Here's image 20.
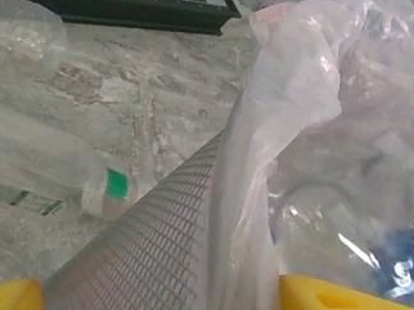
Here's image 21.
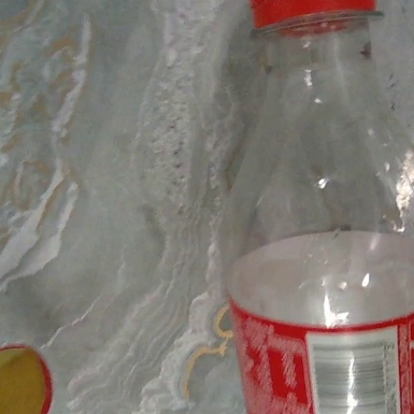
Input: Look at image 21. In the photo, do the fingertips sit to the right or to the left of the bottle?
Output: left
